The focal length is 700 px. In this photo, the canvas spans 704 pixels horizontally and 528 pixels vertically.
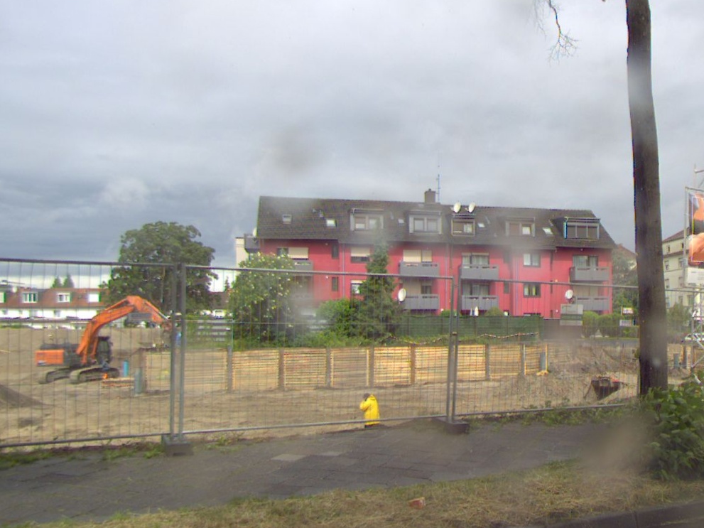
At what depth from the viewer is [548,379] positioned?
3710cm

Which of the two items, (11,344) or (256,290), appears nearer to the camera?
(256,290)

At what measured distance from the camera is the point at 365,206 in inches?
2531

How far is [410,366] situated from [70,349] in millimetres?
24629

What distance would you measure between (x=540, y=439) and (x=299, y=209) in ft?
193

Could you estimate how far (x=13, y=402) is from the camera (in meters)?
33.6

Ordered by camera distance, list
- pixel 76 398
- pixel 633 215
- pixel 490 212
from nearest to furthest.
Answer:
pixel 633 215 < pixel 76 398 < pixel 490 212

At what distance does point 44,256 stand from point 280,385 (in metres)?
36.3

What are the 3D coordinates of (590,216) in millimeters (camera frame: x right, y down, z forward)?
(23537, -4626, 67058)

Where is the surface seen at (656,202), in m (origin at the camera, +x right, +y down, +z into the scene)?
(2.92, -0.59, 6.45)

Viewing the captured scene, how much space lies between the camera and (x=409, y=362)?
154 feet

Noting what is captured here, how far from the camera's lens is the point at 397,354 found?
46777 mm

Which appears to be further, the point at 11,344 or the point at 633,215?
the point at 11,344

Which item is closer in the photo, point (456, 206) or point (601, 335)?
point (601, 335)

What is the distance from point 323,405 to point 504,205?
44.0 meters

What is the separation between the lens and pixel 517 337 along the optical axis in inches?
1994

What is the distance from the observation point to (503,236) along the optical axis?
65.3 meters

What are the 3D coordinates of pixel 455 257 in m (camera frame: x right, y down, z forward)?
(9.73, -0.62, 65.42)

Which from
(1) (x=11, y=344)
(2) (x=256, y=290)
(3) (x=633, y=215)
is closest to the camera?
(3) (x=633, y=215)

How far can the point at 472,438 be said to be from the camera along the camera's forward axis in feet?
26.5

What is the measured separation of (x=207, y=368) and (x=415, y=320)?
1644 centimetres

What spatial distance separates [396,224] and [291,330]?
21.9 meters

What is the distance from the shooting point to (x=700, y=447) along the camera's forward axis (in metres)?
6.09
